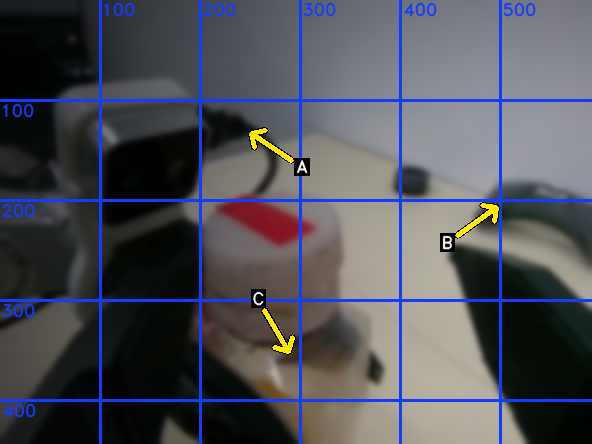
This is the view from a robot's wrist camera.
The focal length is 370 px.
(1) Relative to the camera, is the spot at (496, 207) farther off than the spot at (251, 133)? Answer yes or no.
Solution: Yes
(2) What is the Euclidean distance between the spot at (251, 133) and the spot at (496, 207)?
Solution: 18.9 inches
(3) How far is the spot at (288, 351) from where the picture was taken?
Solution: 4.3 inches
